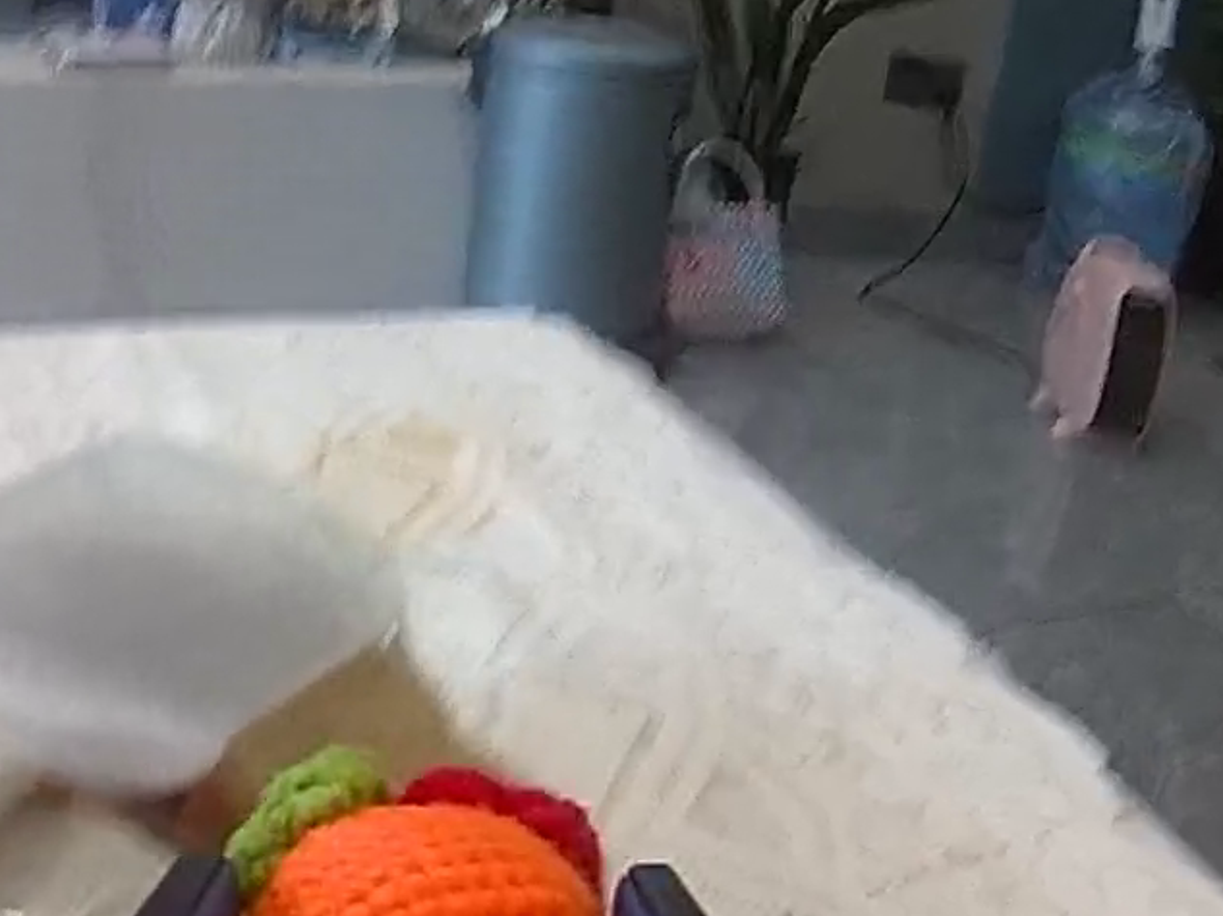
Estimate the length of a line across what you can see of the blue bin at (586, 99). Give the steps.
Physical size ≈ 22.2 cm
Edges: (477, 162), (671, 188)
Apparent size = √((671 − 477)² + (188 − 162)²) = 196 px
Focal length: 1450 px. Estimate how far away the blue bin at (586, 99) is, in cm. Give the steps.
Depth = focal length × physical size ÷ apparent size = 1450 × 22.2 ÷ 196 = 164.2 cm
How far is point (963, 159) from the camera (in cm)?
225.6
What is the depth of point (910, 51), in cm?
213.4
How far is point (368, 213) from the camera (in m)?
1.704
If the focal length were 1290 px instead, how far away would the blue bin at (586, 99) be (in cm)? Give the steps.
Depth = focal length × physical size ÷ apparent size = 1290 × 22.2 ÷ 196 = 146.1 cm
